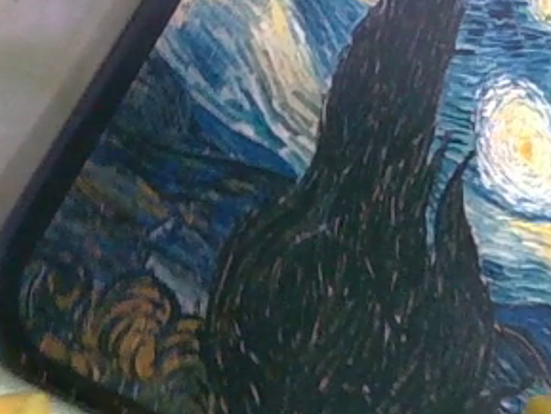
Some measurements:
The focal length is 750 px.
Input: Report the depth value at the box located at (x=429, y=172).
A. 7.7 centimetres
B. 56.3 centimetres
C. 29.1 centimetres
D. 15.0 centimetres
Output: D
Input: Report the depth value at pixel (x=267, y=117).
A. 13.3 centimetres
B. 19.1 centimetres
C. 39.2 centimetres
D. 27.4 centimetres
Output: A
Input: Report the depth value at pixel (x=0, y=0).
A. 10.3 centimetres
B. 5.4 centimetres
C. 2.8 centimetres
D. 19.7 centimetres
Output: D
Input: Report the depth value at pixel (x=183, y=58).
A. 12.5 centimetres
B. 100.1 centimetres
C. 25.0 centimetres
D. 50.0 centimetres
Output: A
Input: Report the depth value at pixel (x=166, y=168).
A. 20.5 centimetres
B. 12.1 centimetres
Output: B
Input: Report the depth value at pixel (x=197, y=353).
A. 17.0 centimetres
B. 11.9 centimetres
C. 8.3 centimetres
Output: B
